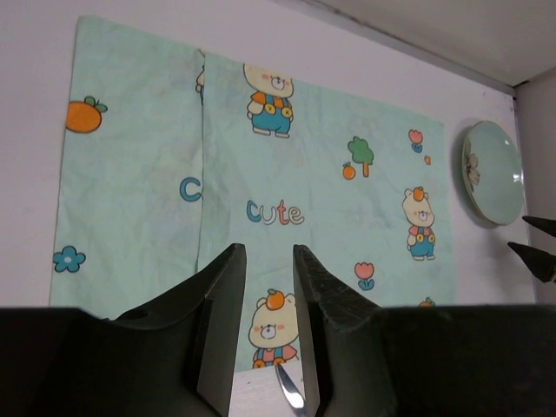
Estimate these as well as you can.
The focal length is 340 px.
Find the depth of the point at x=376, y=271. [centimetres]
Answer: 48.3 cm
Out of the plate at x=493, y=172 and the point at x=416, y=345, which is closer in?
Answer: The point at x=416, y=345
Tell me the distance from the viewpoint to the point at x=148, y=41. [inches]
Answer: 14.3 in
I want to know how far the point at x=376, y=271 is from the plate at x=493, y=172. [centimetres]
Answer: 37.4 cm
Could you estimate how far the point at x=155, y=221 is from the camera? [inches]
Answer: 13.6 in
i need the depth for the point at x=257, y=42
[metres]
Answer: 0.433 m
